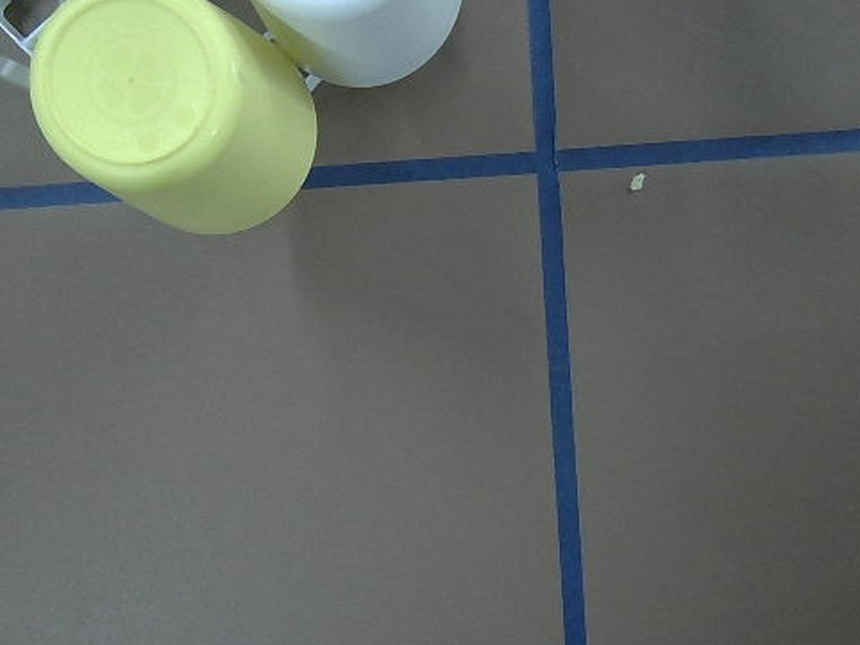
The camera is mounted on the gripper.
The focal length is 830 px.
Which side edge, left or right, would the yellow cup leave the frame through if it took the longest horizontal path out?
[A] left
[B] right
B
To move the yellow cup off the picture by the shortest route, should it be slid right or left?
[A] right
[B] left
B
